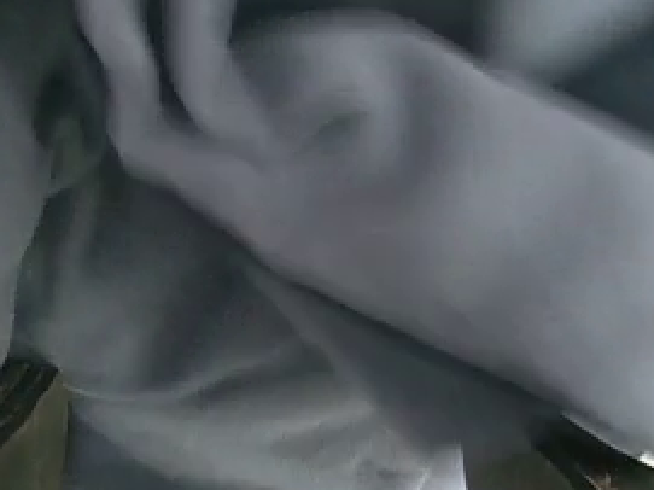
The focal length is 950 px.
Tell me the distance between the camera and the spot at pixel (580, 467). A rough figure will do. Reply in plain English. The spot at pixel (580, 467) sits 101 mm from the camera.
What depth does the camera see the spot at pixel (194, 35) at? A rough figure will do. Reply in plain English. The estimated depth of the spot at pixel (194, 35) from the camera is 106 mm.
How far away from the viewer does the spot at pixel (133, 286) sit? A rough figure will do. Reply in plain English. The z-distance from the camera to the spot at pixel (133, 286) is 125 mm.
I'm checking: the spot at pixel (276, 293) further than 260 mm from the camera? No
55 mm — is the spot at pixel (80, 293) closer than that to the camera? No
